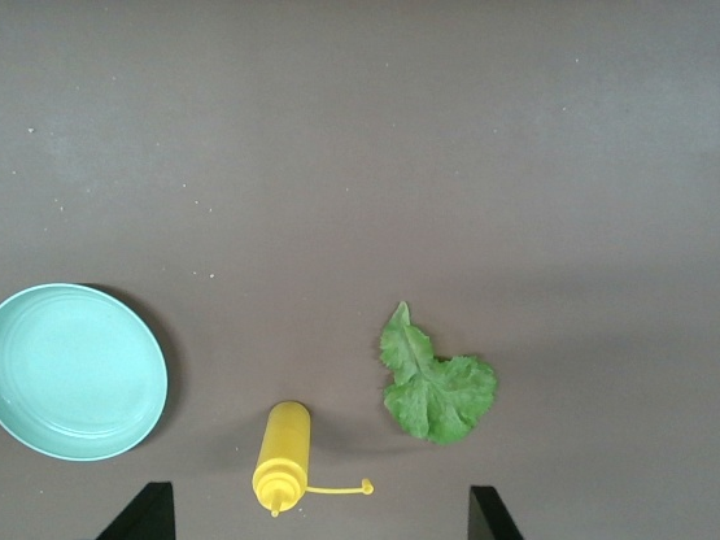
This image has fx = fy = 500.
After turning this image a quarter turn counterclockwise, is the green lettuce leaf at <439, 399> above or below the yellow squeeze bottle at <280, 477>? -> above
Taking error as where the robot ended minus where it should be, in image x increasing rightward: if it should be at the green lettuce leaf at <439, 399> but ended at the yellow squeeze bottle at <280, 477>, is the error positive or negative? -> negative
